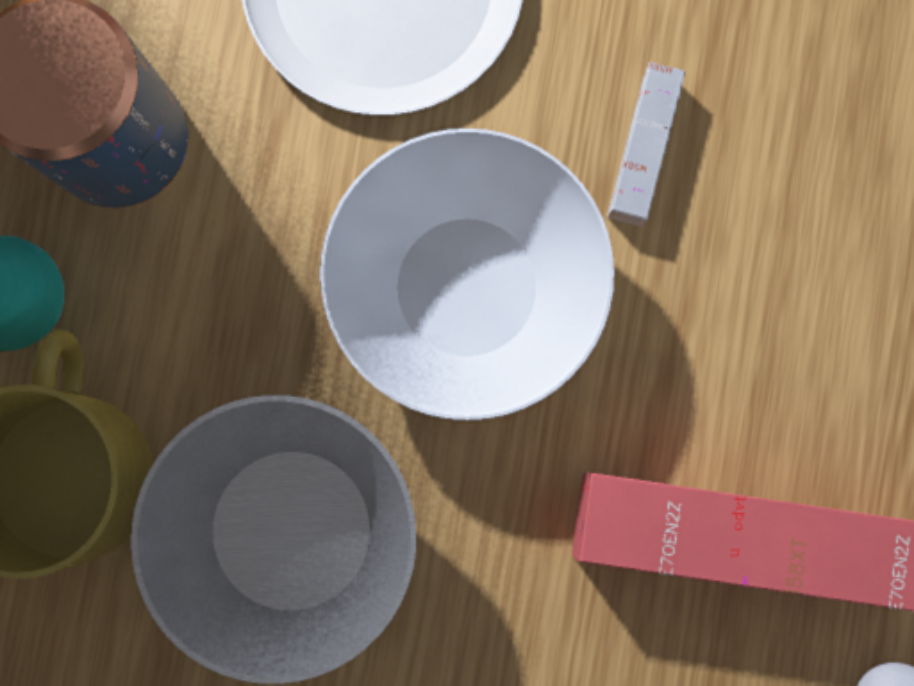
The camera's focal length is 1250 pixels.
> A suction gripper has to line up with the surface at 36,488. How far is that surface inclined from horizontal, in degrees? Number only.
0
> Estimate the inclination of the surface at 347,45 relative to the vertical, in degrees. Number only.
90
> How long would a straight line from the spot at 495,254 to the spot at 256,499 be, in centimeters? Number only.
17.2
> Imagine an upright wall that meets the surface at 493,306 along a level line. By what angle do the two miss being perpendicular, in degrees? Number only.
0
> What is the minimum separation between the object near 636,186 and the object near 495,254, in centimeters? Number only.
2.4
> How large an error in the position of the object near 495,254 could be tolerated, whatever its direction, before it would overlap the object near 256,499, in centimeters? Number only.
2.0
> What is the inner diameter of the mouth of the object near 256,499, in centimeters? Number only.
12.3
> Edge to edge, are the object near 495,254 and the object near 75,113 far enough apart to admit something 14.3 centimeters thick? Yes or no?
No
